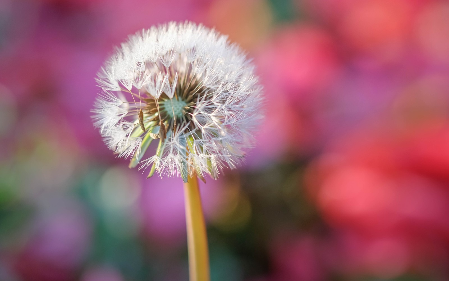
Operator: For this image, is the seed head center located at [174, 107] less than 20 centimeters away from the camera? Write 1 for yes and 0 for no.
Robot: 1
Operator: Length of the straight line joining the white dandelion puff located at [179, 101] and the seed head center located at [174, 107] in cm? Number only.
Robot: 0.2
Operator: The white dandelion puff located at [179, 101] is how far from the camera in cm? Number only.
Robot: 11.7
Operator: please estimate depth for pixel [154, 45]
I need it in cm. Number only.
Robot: 11.4
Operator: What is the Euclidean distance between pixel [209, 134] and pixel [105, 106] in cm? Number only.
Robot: 3.1
